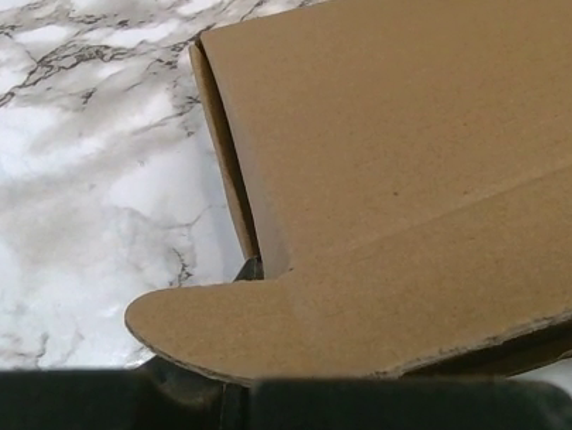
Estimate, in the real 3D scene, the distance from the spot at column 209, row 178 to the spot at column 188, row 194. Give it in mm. 10 mm
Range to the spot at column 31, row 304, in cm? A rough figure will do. 19 cm
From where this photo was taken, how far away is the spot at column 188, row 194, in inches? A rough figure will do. 8 in
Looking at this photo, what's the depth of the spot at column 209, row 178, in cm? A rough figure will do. 21 cm
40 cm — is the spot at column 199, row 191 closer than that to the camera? yes
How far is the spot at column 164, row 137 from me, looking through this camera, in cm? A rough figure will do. 21 cm
